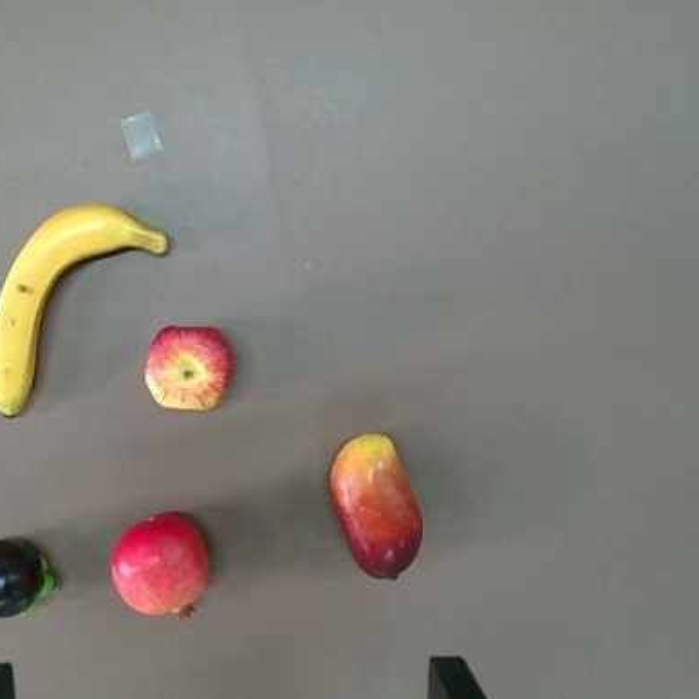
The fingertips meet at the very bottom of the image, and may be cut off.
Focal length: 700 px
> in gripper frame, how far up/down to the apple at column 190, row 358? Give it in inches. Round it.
up: 3
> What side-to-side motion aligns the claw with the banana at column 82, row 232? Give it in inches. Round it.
left: 5
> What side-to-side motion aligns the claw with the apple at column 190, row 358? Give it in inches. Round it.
left: 2
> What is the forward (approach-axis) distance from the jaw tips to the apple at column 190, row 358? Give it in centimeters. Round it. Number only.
35
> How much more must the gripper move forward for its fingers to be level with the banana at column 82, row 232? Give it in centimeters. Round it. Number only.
37
